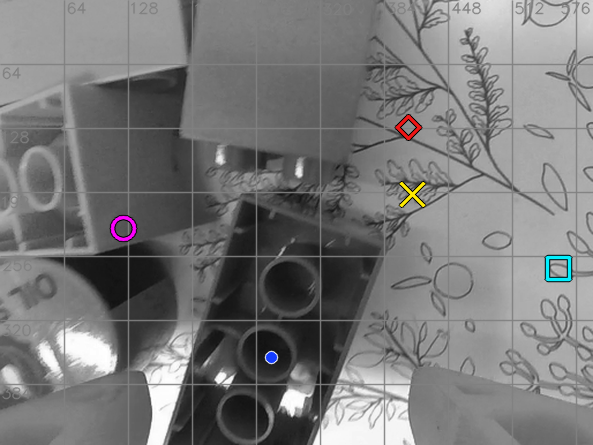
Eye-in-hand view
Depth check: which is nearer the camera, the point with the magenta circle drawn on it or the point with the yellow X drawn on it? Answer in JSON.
{"answer": "point with the magenta circle drawn on it"}
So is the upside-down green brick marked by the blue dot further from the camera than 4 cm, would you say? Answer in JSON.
{"answer": true}
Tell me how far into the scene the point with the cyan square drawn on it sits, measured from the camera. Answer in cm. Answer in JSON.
{"answer_cm": 10.7}
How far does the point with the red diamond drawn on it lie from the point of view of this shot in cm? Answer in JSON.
{"answer_cm": 10.8}
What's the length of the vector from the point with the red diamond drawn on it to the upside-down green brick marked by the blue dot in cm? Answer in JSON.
{"answer_cm": 6.2}
